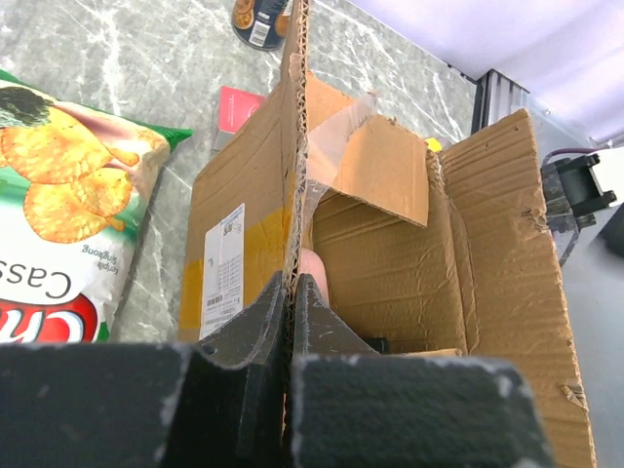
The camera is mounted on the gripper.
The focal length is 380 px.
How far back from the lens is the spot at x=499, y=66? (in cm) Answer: 67.6 centimeters
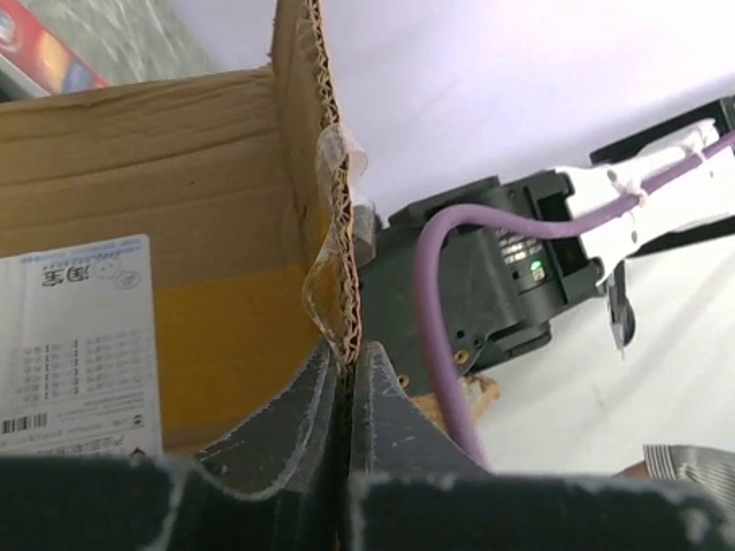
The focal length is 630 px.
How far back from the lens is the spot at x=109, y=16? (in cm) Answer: 56.2 centimeters
